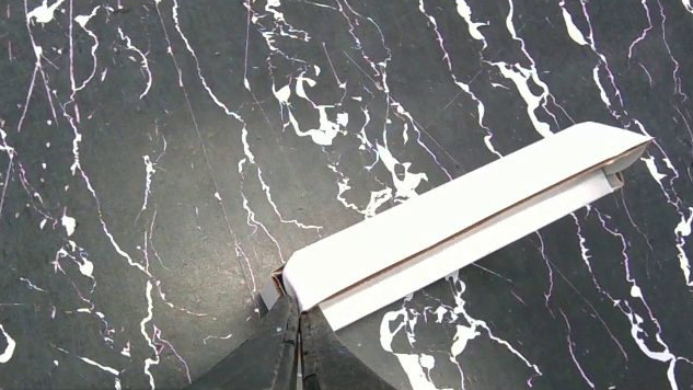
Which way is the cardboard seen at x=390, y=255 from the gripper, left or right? right
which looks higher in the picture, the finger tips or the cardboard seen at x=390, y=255 the cardboard seen at x=390, y=255
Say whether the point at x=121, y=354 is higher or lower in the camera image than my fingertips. lower
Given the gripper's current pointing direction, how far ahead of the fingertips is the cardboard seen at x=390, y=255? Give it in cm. roughly 1.1 centimeters
